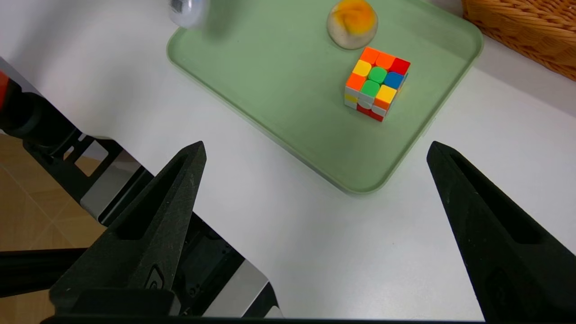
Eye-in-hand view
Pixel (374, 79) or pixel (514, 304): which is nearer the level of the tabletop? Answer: It's pixel (374, 79).
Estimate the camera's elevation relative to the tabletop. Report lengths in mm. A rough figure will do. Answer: The camera is at 369 mm.
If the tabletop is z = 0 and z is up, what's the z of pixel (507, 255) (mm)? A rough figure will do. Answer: It's 286 mm up.
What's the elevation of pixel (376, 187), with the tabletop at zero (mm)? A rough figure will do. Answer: It's 0 mm up.
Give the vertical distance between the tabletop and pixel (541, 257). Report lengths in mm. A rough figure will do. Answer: It's 289 mm up.
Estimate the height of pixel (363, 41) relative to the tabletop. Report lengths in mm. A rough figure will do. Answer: It's 18 mm up.
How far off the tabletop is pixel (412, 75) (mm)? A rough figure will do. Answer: Its height is 0 mm.
